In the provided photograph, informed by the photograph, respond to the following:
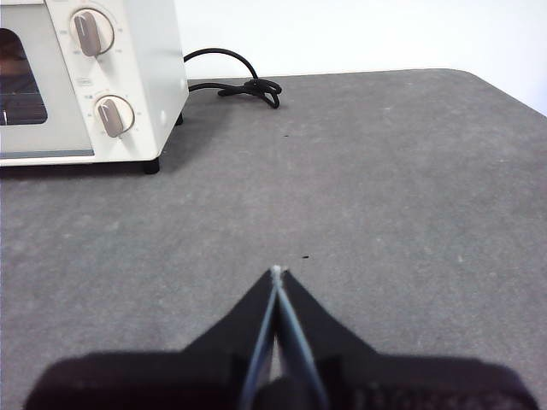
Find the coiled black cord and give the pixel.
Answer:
(244, 85)

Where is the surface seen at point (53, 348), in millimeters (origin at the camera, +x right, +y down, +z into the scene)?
(-147, 94, 250)

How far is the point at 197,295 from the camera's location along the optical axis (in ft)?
0.94

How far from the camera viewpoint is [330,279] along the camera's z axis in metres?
0.30

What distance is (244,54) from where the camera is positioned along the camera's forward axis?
2.436 feet

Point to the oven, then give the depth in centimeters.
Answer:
(120,73), 35.5 centimeters

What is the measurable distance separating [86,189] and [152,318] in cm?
20.9

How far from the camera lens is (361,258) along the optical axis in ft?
1.04

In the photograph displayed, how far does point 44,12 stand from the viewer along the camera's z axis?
1.070 feet

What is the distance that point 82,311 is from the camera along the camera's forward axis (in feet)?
0.90

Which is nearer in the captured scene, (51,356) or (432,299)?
(51,356)

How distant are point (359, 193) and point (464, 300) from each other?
0.15 m

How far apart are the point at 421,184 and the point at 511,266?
130 millimetres

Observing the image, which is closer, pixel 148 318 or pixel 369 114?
pixel 148 318

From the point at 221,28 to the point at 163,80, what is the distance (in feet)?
1.09

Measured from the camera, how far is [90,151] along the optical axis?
15.77 inches

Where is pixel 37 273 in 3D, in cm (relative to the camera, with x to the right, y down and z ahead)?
(-19.3, 5.6, 30.8)

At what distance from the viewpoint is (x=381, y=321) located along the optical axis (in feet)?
0.86

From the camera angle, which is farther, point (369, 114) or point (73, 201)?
point (369, 114)
